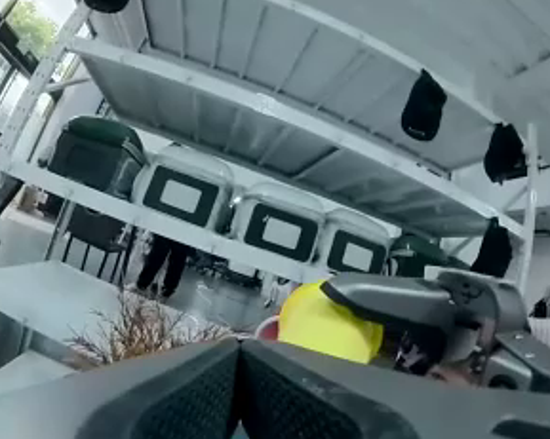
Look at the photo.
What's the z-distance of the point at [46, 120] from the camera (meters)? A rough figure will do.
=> 4.26 meters
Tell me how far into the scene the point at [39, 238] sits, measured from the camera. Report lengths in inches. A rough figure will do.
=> 125 inches
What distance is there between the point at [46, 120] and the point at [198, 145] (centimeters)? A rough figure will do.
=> 517 centimeters
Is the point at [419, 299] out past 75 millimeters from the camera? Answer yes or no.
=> yes
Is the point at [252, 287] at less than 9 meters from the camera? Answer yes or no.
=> yes
